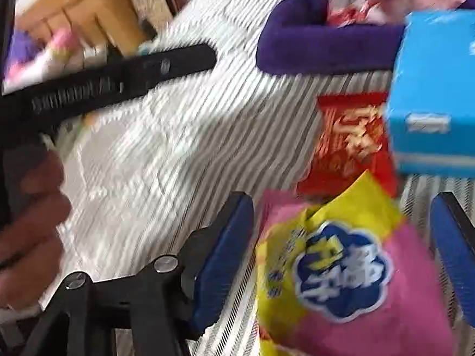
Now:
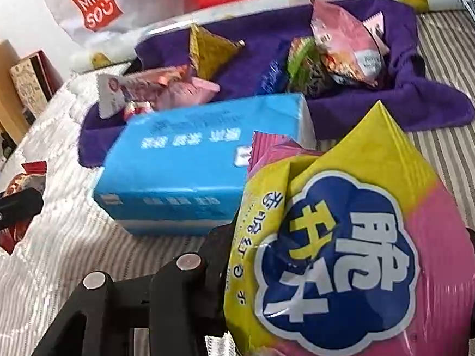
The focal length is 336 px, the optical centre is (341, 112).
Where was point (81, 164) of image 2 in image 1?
[259, 68]
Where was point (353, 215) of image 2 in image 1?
moved
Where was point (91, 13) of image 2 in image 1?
out of view
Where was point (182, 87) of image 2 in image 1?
out of view
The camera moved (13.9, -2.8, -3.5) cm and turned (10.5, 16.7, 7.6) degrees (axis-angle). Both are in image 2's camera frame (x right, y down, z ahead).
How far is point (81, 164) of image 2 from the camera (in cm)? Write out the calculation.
Same point in image 1: (259, 68)
Lens distortion: too large to triangulate
Estimated depth ≈ 28.2 cm
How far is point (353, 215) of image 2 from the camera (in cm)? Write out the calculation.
Same point in image 1: it moved, so can't triangulate
Estimated depth ≈ 7.6 cm
